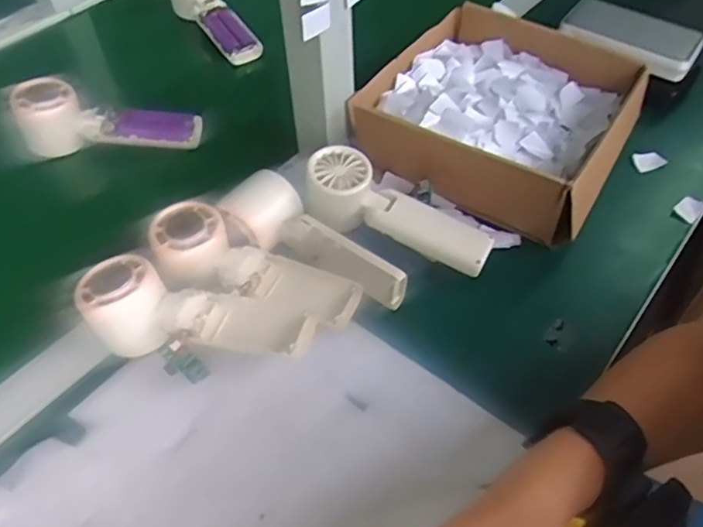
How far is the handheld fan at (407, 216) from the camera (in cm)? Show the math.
Edge pixels: (307, 163), (478, 275)
Actual span ≈ 16.9 cm
Span in pixels = √((478 − 307)² + (275 − 163)²) = 204 px
Focal length ≈ 620 px
Depth = focal length × actual span / span in pixels = 620 × 16.9 / 204 = 51.4 cm
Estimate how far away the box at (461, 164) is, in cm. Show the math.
Edge pixels: (351, 97), (589, 214)
Actual span ≈ 25.4 cm
Span in pixels = √((589 − 351)² + (214 − 97)²) = 265 px
Depth = focal length × actual span / span in pixels = 620 × 25.4 / 265 = 59.4 cm
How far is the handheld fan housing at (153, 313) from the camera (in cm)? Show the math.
Edge pixels: (75, 304), (214, 304)
Actual span ≈ 9.9 cm
Span in pixels = 214 − 75 = 139 px
Depth = focal length × actual span / span in pixels = 620 × 9.9 / 139 = 44.2 cm
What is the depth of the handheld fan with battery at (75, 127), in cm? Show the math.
Edge pixels: (18, 130), (200, 116)
Actual span ≈ 17.4 cm
Span in pixels = √((200 − 18)² + (130 − 116)²) = 183 px
Depth = focal length × actual span / span in pixels = 620 × 17.4 / 183 = 59.0 cm
